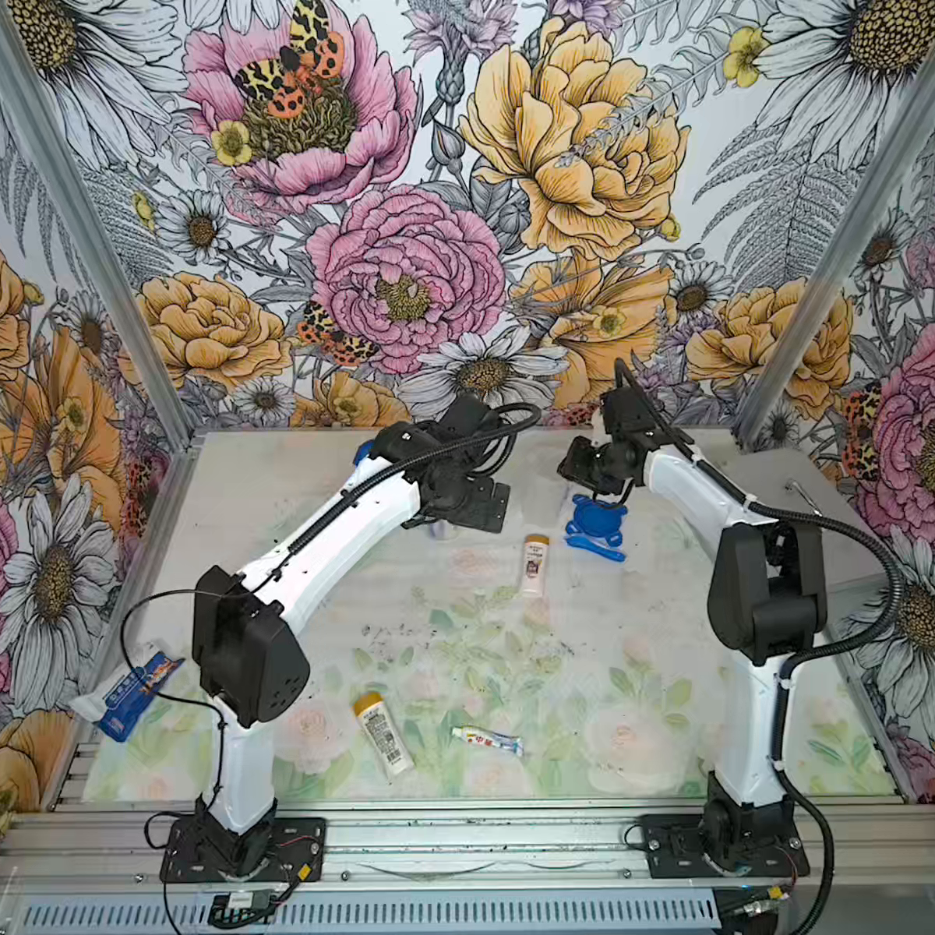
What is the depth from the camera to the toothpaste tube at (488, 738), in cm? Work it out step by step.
Edges: (451, 728), (525, 747)
Real span ≈ 10.4 cm
Apparent span = √((525 − 451)² + (747 − 728)²) = 76 px
Focal length ≈ 590 px
Depth = focal length × real span / apparent span = 590 × 10.4 / 76 = 80.7 cm
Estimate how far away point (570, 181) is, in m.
0.90
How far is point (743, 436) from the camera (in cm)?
127.1
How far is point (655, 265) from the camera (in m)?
0.99
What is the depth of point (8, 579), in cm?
77.4
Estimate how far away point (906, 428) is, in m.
0.85
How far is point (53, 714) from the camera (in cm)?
86.2
